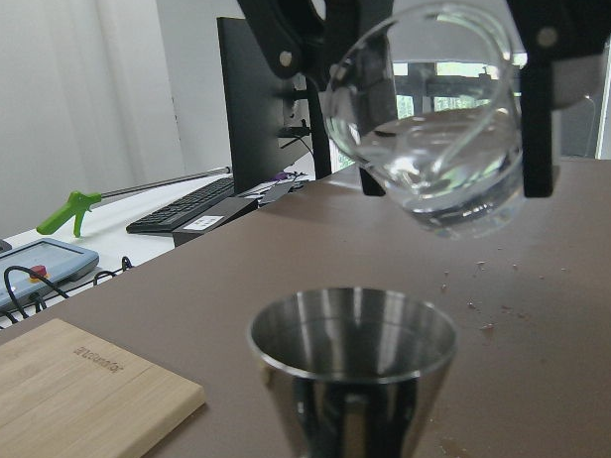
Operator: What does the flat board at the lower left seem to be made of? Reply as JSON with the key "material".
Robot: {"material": "wood"}
Operator: Which is the more distant of the jigger at column 352, row 351 and the point at column 479, row 286?
Robot: The point at column 479, row 286 is further away.
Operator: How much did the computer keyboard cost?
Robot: I can't tell the keyboard's price from a photo.
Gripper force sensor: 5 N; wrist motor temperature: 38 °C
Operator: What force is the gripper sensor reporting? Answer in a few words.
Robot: 5 N
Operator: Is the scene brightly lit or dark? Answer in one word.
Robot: Bright
